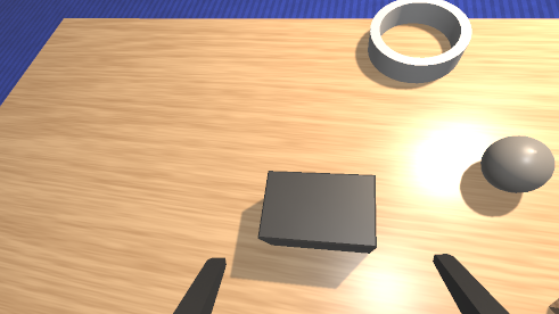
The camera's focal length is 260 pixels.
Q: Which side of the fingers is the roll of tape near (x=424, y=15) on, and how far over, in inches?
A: Right by 4.7 in
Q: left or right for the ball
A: Right
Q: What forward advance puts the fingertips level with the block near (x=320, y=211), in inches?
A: About 2.6 in
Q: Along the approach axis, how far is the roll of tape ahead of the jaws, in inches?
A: About 9.3 in
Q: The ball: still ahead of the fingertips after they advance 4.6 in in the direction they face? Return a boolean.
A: False
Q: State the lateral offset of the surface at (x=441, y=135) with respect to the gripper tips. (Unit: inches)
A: Right by 4.5 in
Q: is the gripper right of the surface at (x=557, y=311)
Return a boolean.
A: False
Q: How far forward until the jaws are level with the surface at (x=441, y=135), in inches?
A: About 5.5 in
